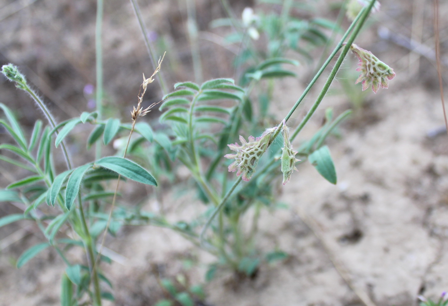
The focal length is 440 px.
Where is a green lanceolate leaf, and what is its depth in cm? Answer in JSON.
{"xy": [126, 169], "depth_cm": 11.8}
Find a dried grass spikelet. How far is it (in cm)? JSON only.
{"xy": [144, 86], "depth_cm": 11.3}
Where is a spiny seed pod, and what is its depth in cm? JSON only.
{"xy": [287, 156], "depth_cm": 9.8}
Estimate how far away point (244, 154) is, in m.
0.102
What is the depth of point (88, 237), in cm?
14.2
